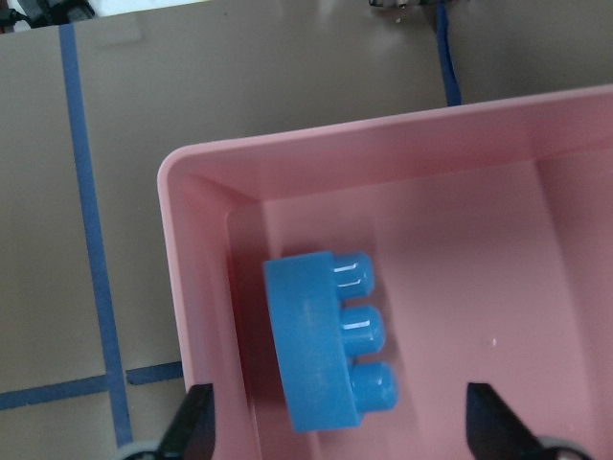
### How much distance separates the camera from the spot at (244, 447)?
I'd say 24.1 centimetres.

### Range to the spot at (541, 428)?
The spot at (541, 428) sits about 28.0 centimetres away.

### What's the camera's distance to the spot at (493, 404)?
12.9 centimetres from the camera.

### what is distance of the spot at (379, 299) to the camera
The camera is 28.3 centimetres from the spot at (379, 299).

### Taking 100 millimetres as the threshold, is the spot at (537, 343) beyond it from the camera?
Yes

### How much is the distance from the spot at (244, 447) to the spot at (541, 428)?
About 18.7 centimetres, straight-line.

